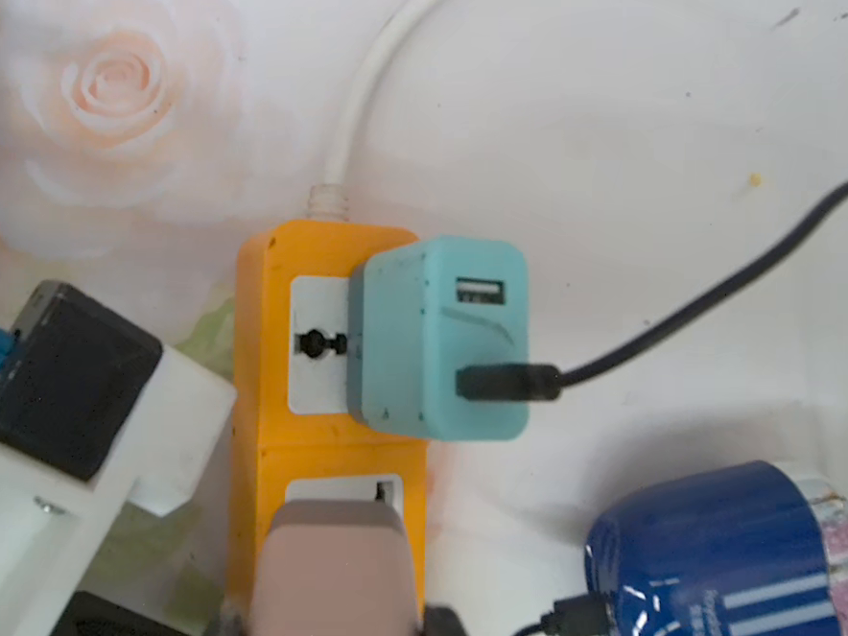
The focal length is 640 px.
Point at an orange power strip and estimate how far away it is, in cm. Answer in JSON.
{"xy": [292, 446], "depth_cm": 16.2}
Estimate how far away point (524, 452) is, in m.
0.208
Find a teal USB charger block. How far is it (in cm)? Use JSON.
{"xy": [438, 306], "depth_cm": 13.4}
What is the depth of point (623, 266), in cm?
20.9
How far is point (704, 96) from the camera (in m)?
0.209
